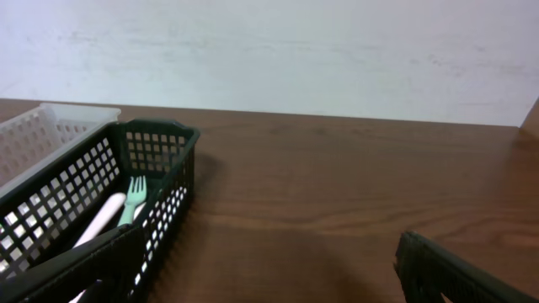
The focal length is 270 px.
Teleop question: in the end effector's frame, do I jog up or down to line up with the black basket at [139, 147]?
down
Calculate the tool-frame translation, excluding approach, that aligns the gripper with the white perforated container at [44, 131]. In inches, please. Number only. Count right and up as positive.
[-12.2, -2.4]
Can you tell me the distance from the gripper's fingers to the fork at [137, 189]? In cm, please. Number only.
31.6
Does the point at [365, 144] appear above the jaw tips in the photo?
yes
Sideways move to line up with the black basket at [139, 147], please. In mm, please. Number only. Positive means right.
-177
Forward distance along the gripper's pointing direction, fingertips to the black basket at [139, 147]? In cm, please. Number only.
26.8
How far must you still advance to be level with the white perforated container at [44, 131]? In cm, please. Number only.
27.8
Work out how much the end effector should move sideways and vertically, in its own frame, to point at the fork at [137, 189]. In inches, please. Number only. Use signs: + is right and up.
[-6.8, -5.0]
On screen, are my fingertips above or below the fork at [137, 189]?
below
